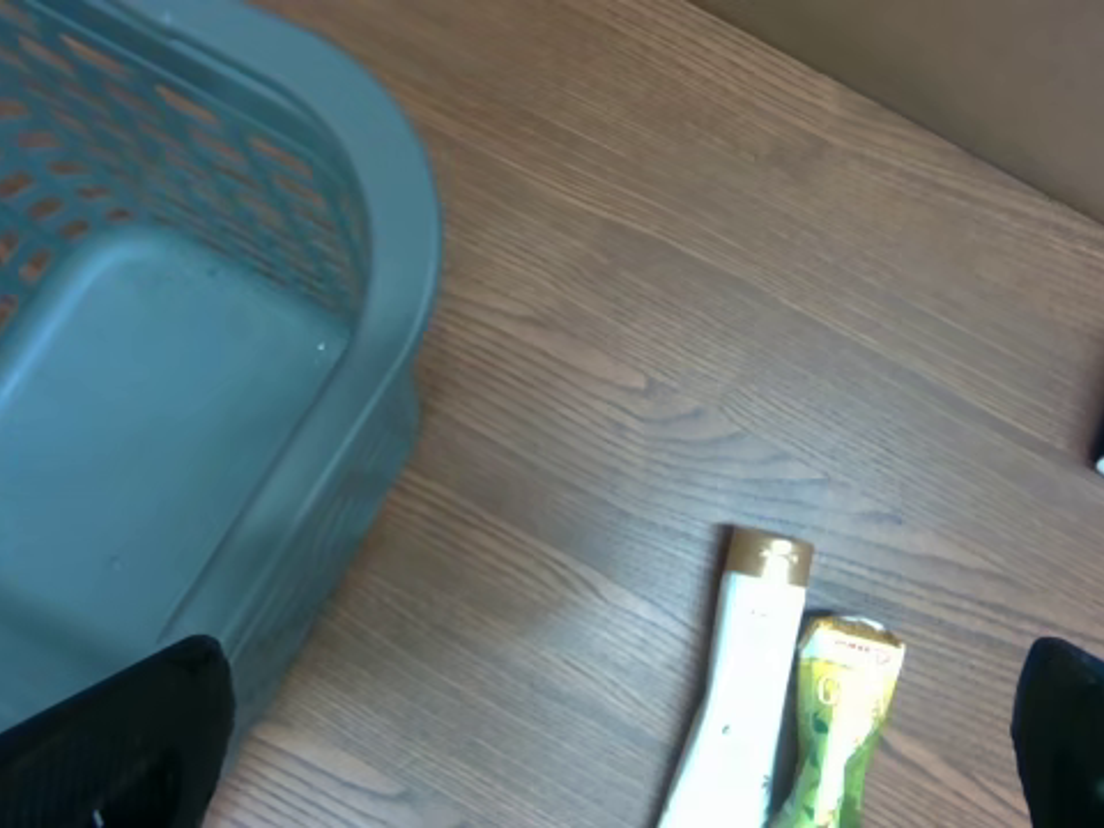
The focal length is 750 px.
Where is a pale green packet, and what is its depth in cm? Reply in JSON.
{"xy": [849, 654], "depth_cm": 41.9}
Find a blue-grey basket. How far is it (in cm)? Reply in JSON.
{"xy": [97, 221], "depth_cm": 43.1}
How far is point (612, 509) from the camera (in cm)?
46.3
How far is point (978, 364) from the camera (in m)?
0.49
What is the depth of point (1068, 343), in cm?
50.1
